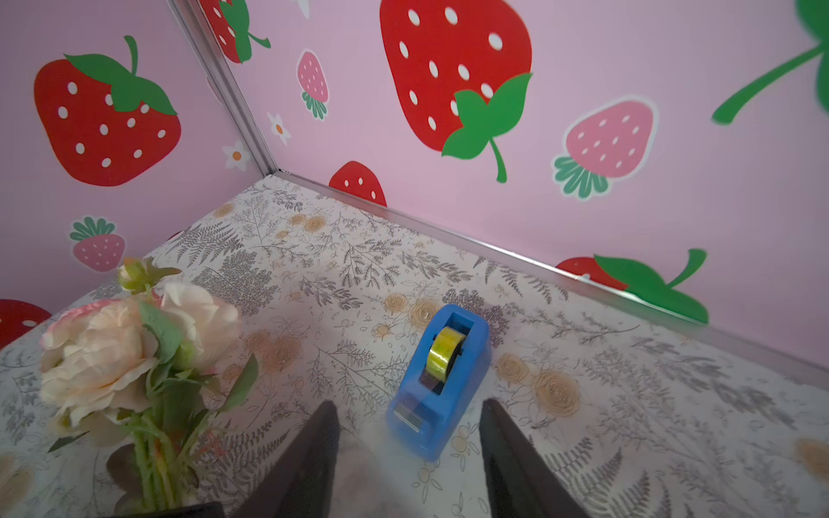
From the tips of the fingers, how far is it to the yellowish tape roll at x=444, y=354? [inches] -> 6.0 inches
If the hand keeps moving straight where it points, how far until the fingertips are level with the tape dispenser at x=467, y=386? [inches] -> 4.5 inches
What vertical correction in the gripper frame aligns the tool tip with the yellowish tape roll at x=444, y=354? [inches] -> Down 3.6 inches
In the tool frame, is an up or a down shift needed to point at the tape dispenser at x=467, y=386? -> Down
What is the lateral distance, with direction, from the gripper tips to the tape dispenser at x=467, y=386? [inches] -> Right 1.9 inches
